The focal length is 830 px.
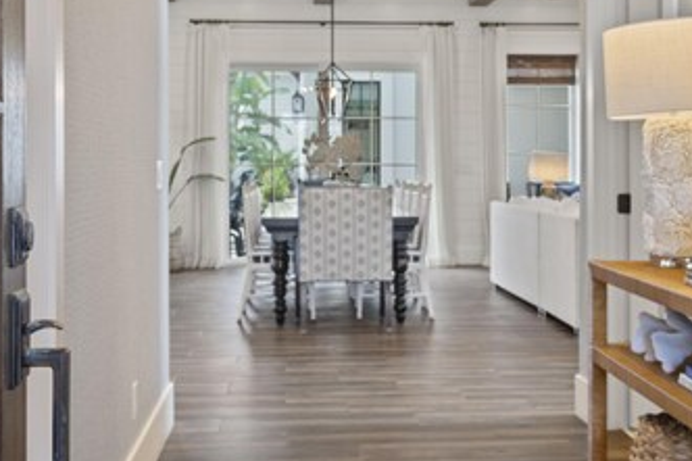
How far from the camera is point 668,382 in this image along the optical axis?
1.99 m

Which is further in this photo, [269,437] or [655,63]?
[269,437]

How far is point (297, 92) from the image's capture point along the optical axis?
9510mm

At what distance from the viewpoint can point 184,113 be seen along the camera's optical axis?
9116mm

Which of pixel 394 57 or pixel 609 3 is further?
pixel 394 57

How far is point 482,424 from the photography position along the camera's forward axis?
11.8ft

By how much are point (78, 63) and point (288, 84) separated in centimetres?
772

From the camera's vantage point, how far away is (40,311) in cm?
175

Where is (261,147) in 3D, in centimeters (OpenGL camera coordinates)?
(-98, 98, -969)

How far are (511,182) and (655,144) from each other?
24.8 ft

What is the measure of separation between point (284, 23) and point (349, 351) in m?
5.19

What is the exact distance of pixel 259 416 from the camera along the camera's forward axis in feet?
12.3

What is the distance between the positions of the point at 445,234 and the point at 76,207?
7.49 m

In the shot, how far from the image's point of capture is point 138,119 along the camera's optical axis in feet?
9.54

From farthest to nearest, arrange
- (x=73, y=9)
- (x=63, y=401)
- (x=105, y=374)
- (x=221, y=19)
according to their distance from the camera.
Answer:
(x=221, y=19) → (x=105, y=374) → (x=73, y=9) → (x=63, y=401)

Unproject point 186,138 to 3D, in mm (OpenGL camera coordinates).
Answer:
(-1749, 1016, -9125)

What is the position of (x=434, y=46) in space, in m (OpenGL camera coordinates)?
(1.00, 2.07, -9.20)

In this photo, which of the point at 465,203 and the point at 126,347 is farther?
the point at 465,203

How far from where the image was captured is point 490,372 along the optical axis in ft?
14.8

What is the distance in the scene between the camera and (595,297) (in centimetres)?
243

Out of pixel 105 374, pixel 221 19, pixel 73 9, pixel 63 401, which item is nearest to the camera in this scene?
pixel 63 401

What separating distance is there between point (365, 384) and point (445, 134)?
5.41 meters

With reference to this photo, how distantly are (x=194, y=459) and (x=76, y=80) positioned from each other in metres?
1.70
